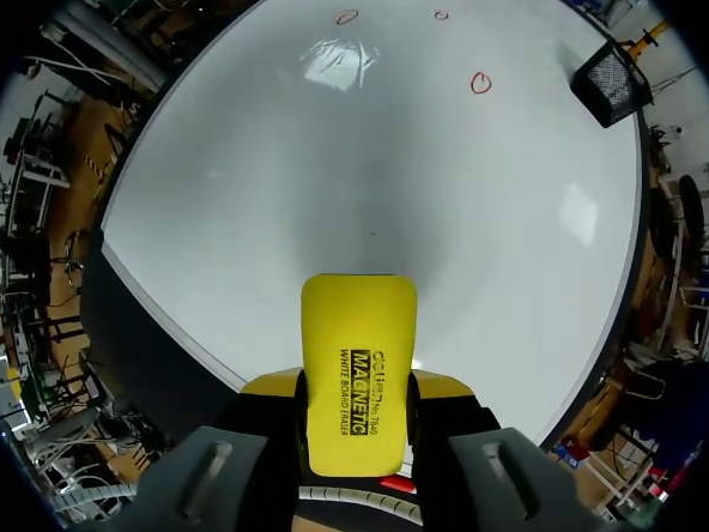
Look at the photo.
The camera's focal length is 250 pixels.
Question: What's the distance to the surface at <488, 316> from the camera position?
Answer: About 174 mm.

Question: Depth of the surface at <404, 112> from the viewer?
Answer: About 176 mm.

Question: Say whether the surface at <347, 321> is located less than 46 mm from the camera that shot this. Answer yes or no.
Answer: No.

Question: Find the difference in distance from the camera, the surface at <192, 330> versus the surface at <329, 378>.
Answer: About 100 mm.

